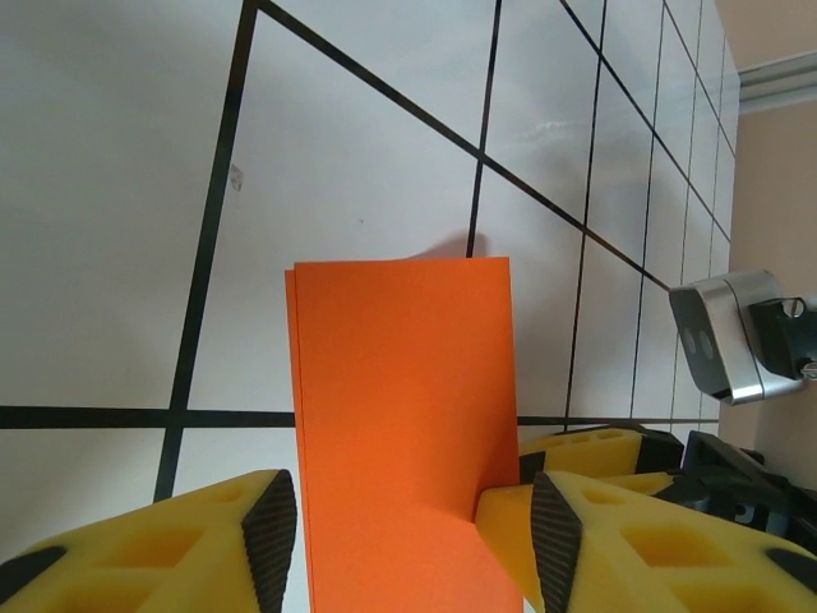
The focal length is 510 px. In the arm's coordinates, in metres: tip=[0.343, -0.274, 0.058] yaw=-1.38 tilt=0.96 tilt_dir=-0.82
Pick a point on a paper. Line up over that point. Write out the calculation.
Paper: pixel (402, 409)
Spot straight below the gripper: (262, 446)
Offset right in the image ~ 0.047 m
Offset up in the image ~ 0.003 m
Image right, in the arm's axes = (cos(yaw), sin(yaw)) = (cos(-1.38), sin(-1.38)) = (0.190, -0.982)
Image up, in the arm's axes = (-sin(yaw), cos(yaw)) = (0.982, 0.190)
Move = offset right * image right + offset up * image up = 0.047 * (0.190, -0.982) + 0.003 * (0.982, 0.190) = (0.012, -0.046) m
New position = tip + move = (0.343, -0.274) + (0.012, -0.046) = (0.355, -0.320) m
Length of the move = sqrt(0.012**2 + (-0.046)**2) = 0.048 m
Lined up before moving (within 0.02 m)? 0.048 >= 0.02, so no
